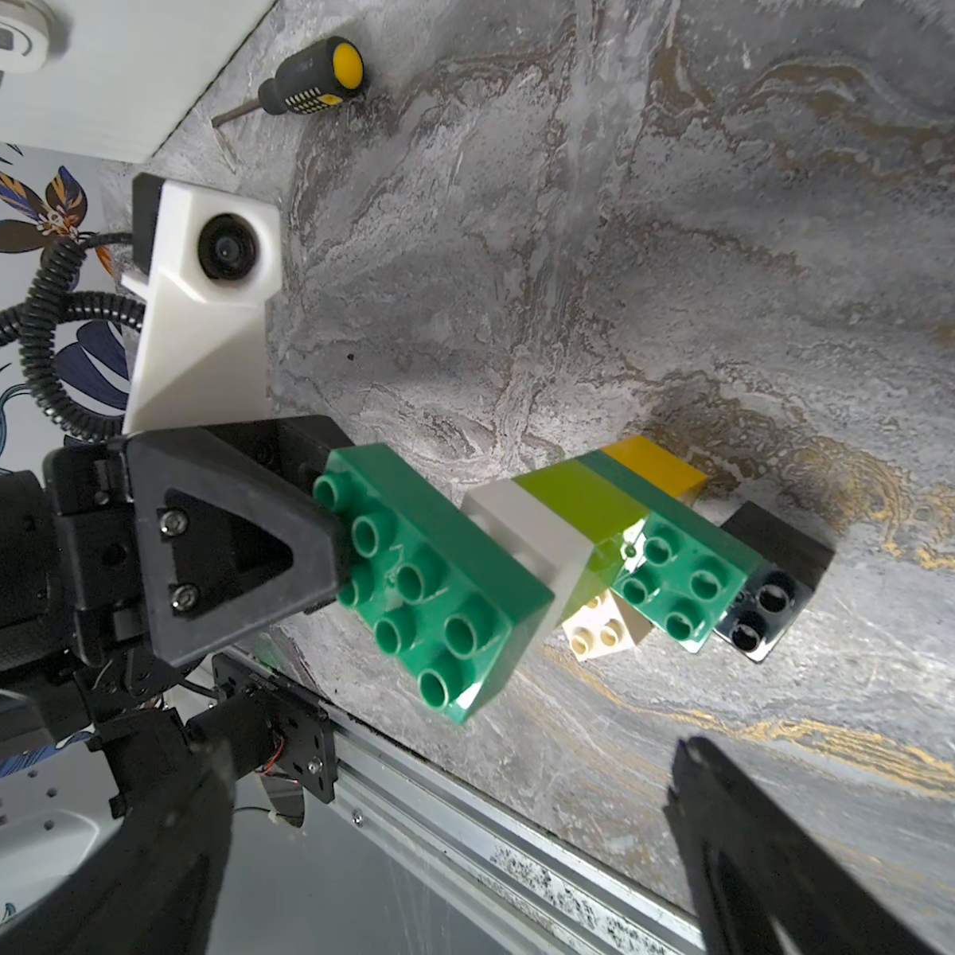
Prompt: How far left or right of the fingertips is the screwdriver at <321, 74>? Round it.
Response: Left 8 cm

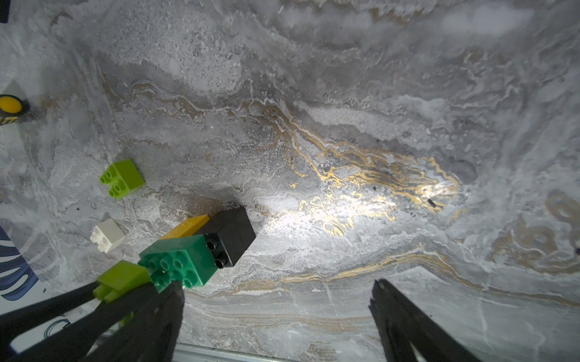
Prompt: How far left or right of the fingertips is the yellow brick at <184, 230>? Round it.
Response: Left 9 cm

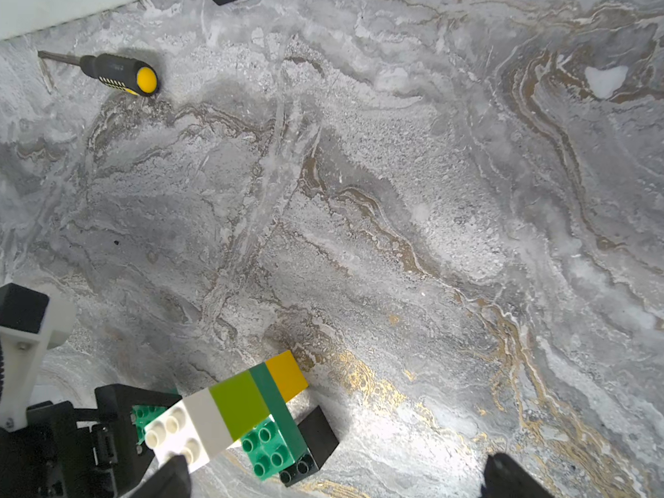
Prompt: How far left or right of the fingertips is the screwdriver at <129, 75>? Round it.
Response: Left 19 cm

